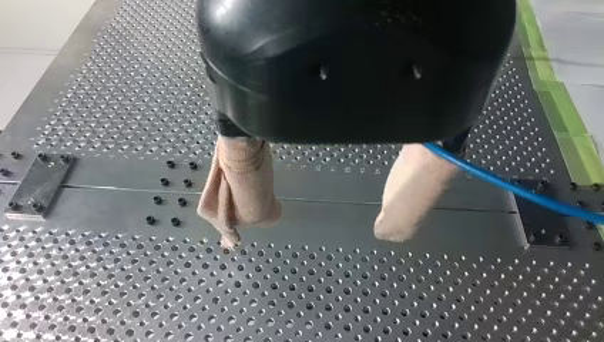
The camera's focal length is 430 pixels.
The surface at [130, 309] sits 45.5 centimetres from the camera.
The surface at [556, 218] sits 52.7 centimetres from the camera.
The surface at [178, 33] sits 77.7 centimetres from the camera.
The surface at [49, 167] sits 57.2 centimetres from the camera.
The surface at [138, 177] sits 56.8 centimetres from the camera.
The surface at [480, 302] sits 46.4 centimetres from the camera.
